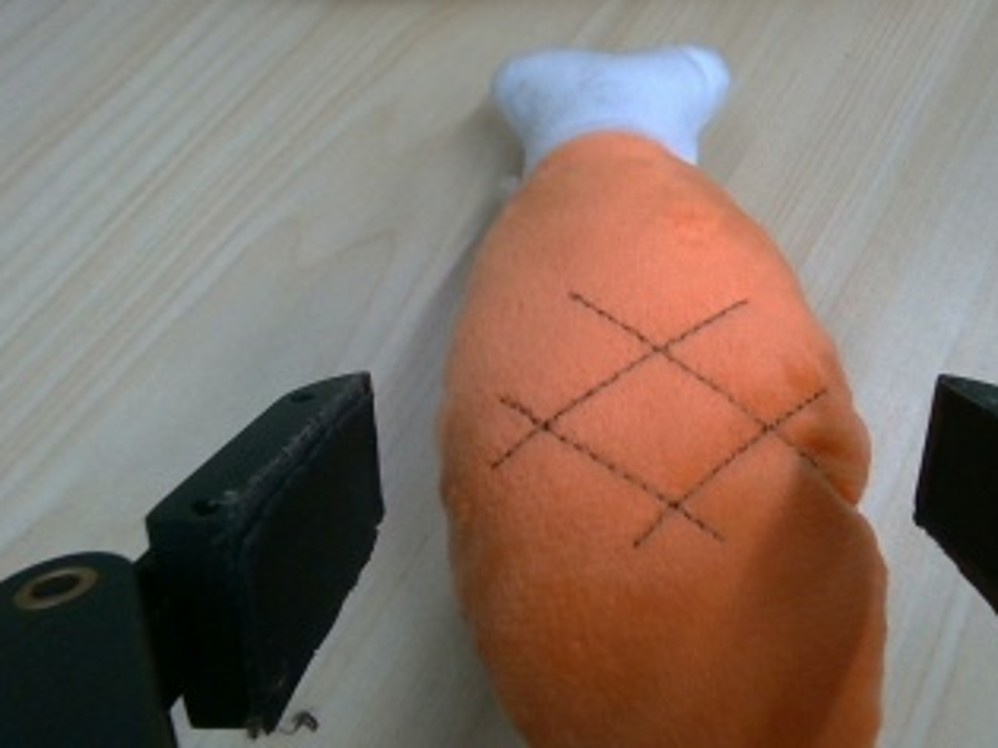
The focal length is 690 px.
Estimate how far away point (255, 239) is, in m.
0.16
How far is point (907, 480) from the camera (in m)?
0.16
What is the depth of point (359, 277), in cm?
16.2
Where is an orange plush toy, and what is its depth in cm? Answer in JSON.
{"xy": [666, 559], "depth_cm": 10.0}
